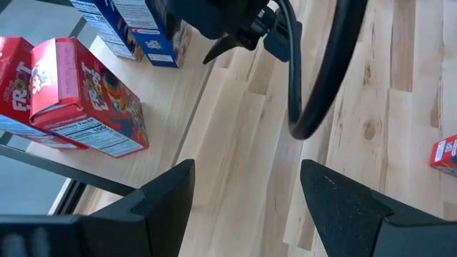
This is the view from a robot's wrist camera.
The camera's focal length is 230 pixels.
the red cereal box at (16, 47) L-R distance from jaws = 0.199 m to the left
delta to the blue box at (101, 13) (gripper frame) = 0.153 m to the left, 0.090 m up, 0.184 m forward
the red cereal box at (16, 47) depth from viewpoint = 0.202 m
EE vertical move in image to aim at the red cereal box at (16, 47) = Up
